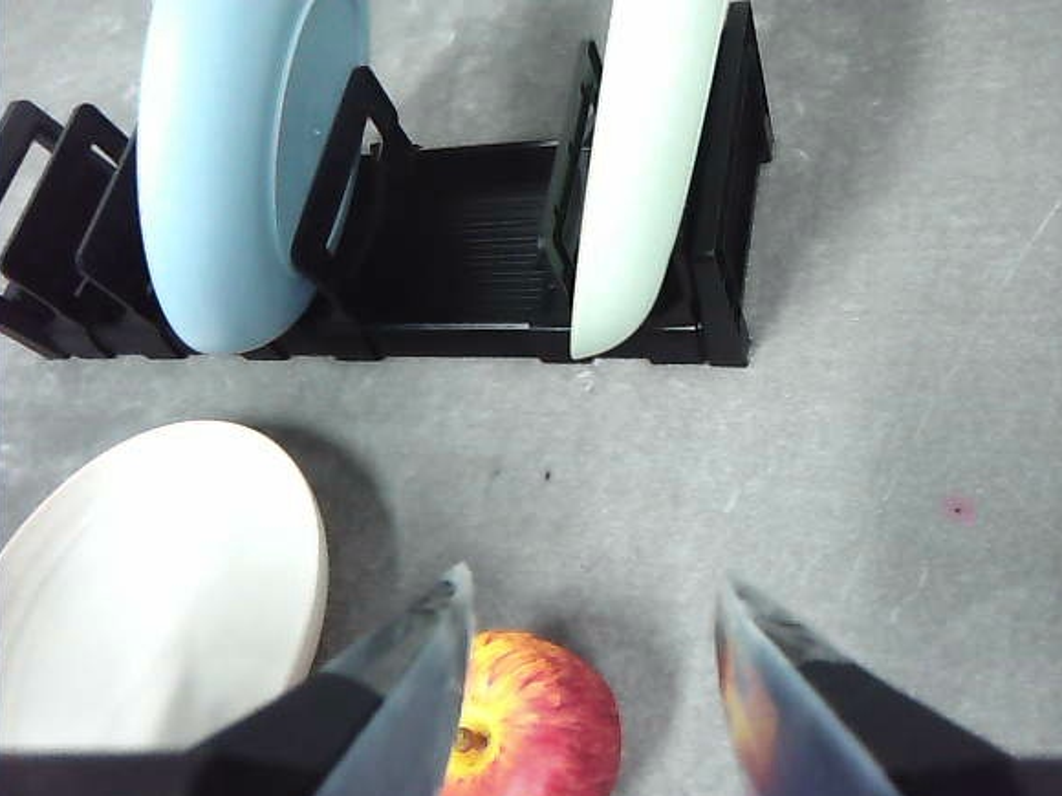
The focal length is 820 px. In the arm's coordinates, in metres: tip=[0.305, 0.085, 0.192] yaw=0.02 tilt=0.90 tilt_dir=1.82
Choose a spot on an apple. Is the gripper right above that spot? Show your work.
Apple: at (537, 743)
Where the gripper would land: (730, 754)
Error right in the picture ≈ -0.049 m
Error up in the picture ≈ -0.004 m
Picture right, in the arm's axes = (cos(yaw), sin(yaw)) = (cos(0.02), sin(0.02)) = (1.000, 0.020)
Picture up, in the arm's axes = (-sin(yaw), cos(yaw)) = (-0.020, 1.000)
Move = error right × picture right + error up × picture up = -0.049 × (1.000, 0.020) + (-0.004) × (-0.020, 1.000) = (-0.049, -0.005) m
Target = tip + move = (0.305, 0.085) + (-0.049, -0.005) = (0.256, 0.080) m
Distance to move = √((-0.049)² + (-0.005)²) = 0.049 m
Lined up (within 0.02 m)? 0.049 ≥ 0.02, so no
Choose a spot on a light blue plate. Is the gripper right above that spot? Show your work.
Light blue plate: at (240, 165)
Where the gripper would land: (730, 754)
Error right in the picture ≈ -0.133 m
Error up in the picture ≈ 0.169 m
Picture right, in the arm's axes = (cos(yaw), sin(yaw)) = (cos(0.02), sin(0.02)) = (1.000, 0.020)
Picture up, in the arm's axes = (-sin(yaw), cos(yaw)) = (-0.020, 1.000)
Move = error right × picture right + error up × picture up = -0.133 × (1.000, 0.020) + 0.169 × (-0.020, 1.000) = (-0.136, 0.166) m
Target = tip + move = (0.305, 0.085) + (-0.136, 0.166) = (0.169, 0.251) m
Distance to move = √((-0.136)² + 0.166²) = 0.215 m
Lined up (within 0.02 m)? 0.215 ≥ 0.02, so no
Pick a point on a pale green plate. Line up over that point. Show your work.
Pale green plate: at (645, 165)
Where the gripper would land: (730, 754)
Error right in the picture ≈ 0.004 m
Error up in the picture ≈ 0.125 m
Picture right, in the arm's axes = (cos(yaw), sin(yaw)) = (cos(0.02), sin(0.02)) = (1.000, 0.020)
Picture up, in the arm's axes = (-sin(yaw), cos(yaw)) = (-0.020, 1.000)
Move = error right × picture right + error up × picture up = 0.004 × (1.000, 0.020) + 0.125 × (-0.020, 1.000) = (0.002, 0.125) m
Target = tip + move = (0.305, 0.085) + (0.002, 0.125) = (0.307, 0.210) m
Distance to move = √(0.002² + 0.125²) = 0.125 m
Lined up before moving (within 0.02 m)? 0.125 ≥ 0.02, so no
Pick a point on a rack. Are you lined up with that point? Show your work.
Rack: at (462, 236)
Where the gripper would land: (730, 754)
Error right in the picture ≈ -0.114 m
Error up in the picture ≈ 0.243 m
Picture right, in the arm's axes = (cos(yaw), sin(yaw)) = (cos(0.02), sin(0.02)) = (1.000, 0.020)
Picture up, in the arm's axes = (-sin(yaw), cos(yaw)) = (-0.020, 1.000)
Move = error right × picture right + error up × picture up = -0.114 × (1.000, 0.020) + 0.243 × (-0.020, 1.000) = (-0.119, 0.241) m
Target = tip + move = (0.305, 0.085) + (-0.119, 0.241) = (0.186, 0.326) m
Distance to move = √((-0.119)² + 0.241²) = 0.269 m
Lined up (within 0.02 m)? 0.269 ≥ 0.02, so no
